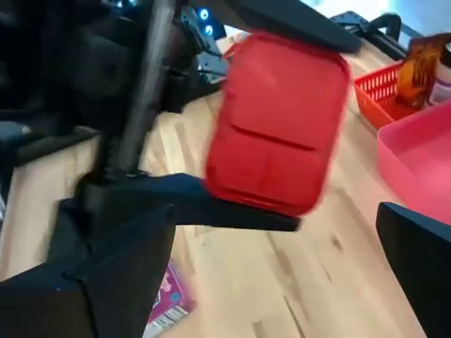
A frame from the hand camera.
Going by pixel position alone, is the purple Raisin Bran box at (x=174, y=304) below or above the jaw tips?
below
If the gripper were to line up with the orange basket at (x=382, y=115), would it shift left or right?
right
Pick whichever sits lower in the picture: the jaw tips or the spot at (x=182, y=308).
the spot at (x=182, y=308)
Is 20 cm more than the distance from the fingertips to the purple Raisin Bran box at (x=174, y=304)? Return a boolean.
false
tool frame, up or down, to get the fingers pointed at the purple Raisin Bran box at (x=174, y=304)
down
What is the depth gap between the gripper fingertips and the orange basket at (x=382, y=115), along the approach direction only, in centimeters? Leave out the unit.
32.5
